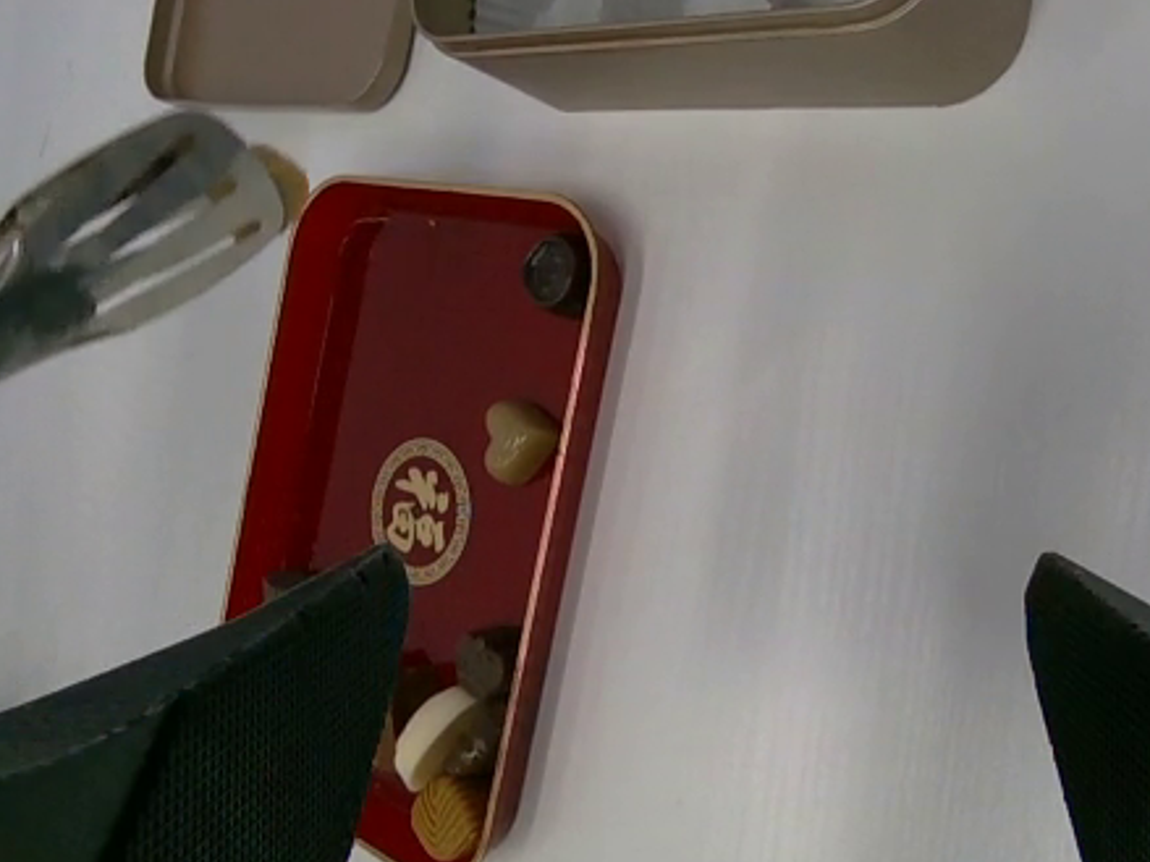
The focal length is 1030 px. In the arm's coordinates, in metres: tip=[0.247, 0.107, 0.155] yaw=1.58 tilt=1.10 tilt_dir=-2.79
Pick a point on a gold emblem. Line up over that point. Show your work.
Gold emblem: at (423, 501)
Where the gripper would land: (1015, 575)
Offset right in the picture ≈ -0.223 m
Offset up in the picture ≈ 0.027 m
Picture right, in the arm's axes = (cos(yaw), sin(yaw)) = (cos(1.58), sin(1.58)) = (-0.009, 1.000)
Picture up, in the arm's axes = (-sin(yaw), cos(yaw)) = (-1.000, -0.009)
Move = offset right × picture right + offset up × picture up = -0.223 × (-0.009, 1.000) + 0.027 × (-1.000, -0.009) = (-0.025, -0.223) m
Target = tip + move = (0.247, 0.107) + (-0.025, -0.223) = (0.222, -0.116) m
Length of the move = √((-0.025)² + (-0.223)²) = 0.224 m
Lined up before moving (within 0.02 m)? 0.224 ≥ 0.02, so no
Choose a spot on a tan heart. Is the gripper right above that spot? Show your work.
Tan heart: at (522, 431)
Where the gripper would land: (1015, 575)
Offset right in the picture ≈ -0.163 m
Offset up in the picture ≈ 0.048 m
Picture right, in the arm's axes = (cos(yaw), sin(yaw)) = (cos(1.58), sin(1.58)) = (-0.009, 1.000)
Picture up, in the arm's axes = (-sin(yaw), cos(yaw)) = (-1.000, -0.009)
Move = offset right × picture right + offset up × picture up = -0.163 × (-0.009, 1.000) + 0.048 × (-1.000, -0.009) = (-0.047, -0.163) m
Target = tip + move = (0.247, 0.107) + (-0.047, -0.163) = (0.200, -0.056) m
Length of the move = √((-0.047)² + (-0.163)²) = 0.170 m
Lined up (within 0.02 m)? 0.170 ≥ 0.02, so no
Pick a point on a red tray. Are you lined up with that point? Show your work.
Red tray: at (409, 326)
Where the gripper would land: (1015, 575)
Offset right in the picture ≈ -0.232 m
Offset up in the picture ≈ 0.095 m
Picture right, in the arm's axes = (cos(yaw), sin(yaw)) = (cos(1.58), sin(1.58)) = (-0.009, 1.000)
Picture up, in the arm's axes = (-sin(yaw), cos(yaw)) = (-1.000, -0.009)
Move = offset right × picture right + offset up × picture up = -0.232 × (-0.009, 1.000) + 0.095 × (-1.000, -0.009) = (-0.093, -0.233) m
Target = tip + move = (0.247, 0.107) + (-0.093, -0.233) = (0.154, -0.126) m
Length of the move = √((-0.093)² + (-0.233)²) = 0.251 m
Lined up (within 0.02 m)? 0.251 ≥ 0.02, so no
